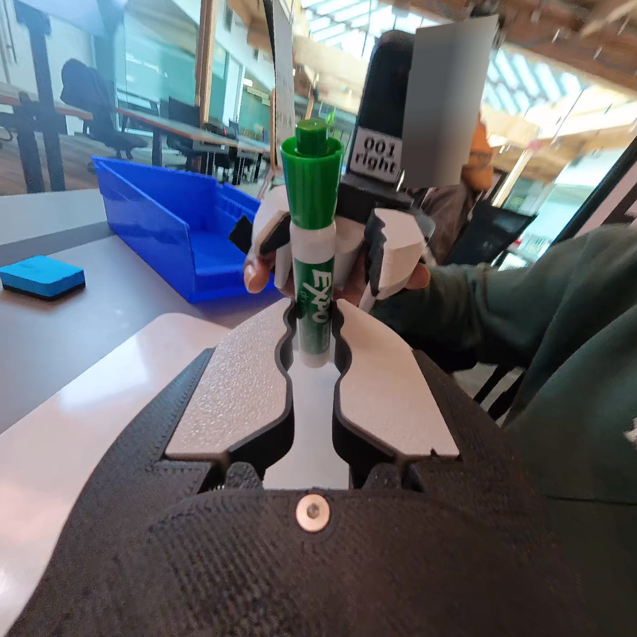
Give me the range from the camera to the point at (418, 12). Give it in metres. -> ~3.70 m
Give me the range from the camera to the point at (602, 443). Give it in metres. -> ~0.22 m
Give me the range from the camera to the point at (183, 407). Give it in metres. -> ~0.07 m
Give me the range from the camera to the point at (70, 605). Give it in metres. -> ~0.04 m
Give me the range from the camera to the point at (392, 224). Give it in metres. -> ~0.15 m
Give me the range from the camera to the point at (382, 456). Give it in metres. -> ~0.07 m
